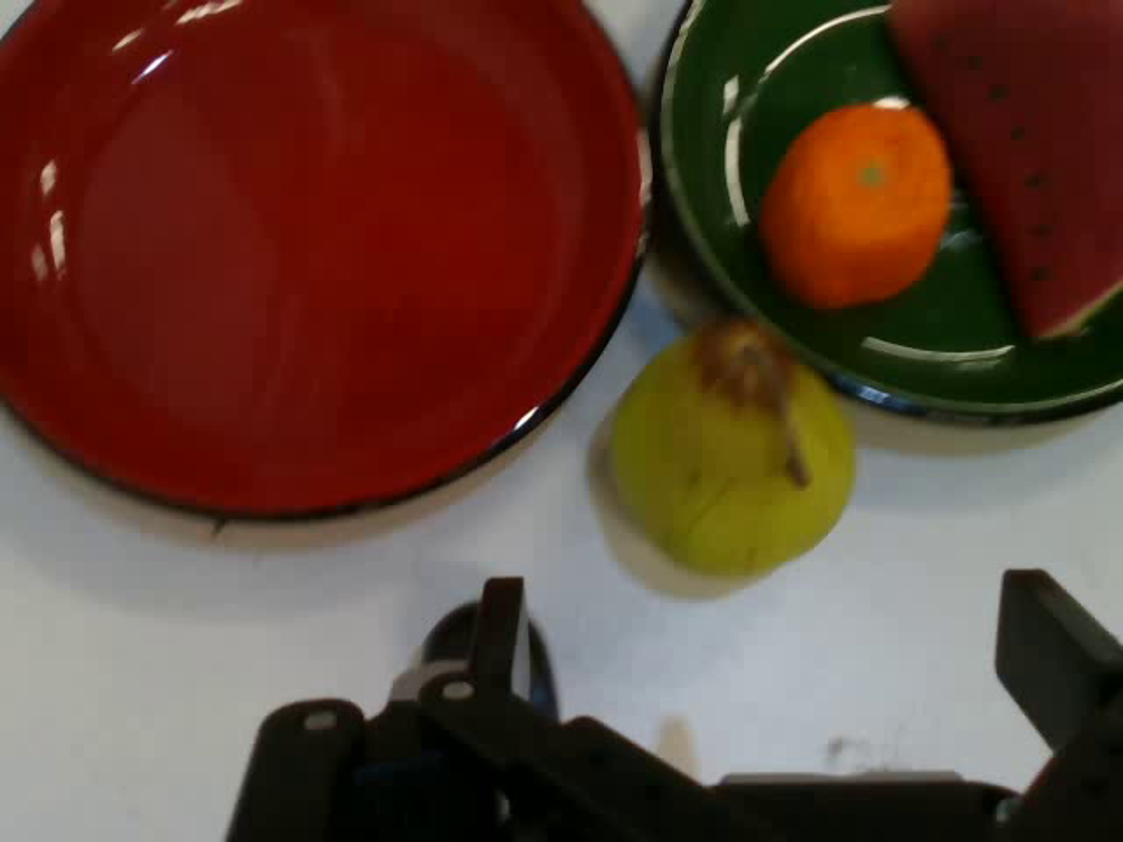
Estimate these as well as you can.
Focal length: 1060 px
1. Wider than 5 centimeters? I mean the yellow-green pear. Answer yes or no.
yes
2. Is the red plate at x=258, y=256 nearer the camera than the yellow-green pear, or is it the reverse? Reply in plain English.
Should be the yellow-green pear.
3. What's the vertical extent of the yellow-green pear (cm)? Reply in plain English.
It's 9.2 centimeters tall.
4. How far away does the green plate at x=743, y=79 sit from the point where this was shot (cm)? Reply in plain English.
41.8 centimeters or so.
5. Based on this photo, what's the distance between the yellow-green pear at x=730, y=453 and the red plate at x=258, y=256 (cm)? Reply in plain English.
My estimate is 19.9 centimeters.
